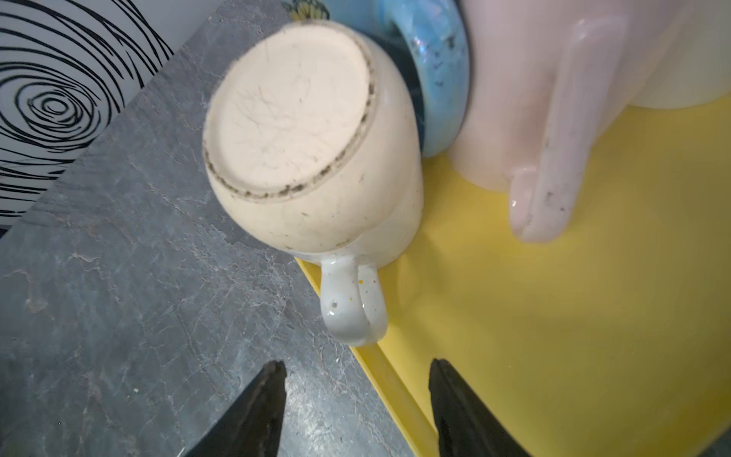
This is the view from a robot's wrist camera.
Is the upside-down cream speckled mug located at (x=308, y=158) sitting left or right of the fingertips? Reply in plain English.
For alignment with the upside-down cream speckled mug located at (x=308, y=158), the direction of travel is left.
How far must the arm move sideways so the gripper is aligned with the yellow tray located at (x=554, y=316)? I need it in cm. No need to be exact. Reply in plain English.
The left-right offset of the yellow tray located at (x=554, y=316) with respect to the end effector is 10 cm right.
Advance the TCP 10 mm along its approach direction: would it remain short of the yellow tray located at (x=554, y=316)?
yes
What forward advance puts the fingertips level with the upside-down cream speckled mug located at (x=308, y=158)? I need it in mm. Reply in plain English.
For the fingertips to be even with the upside-down cream speckled mug located at (x=308, y=158), the arm must advance 19 mm.
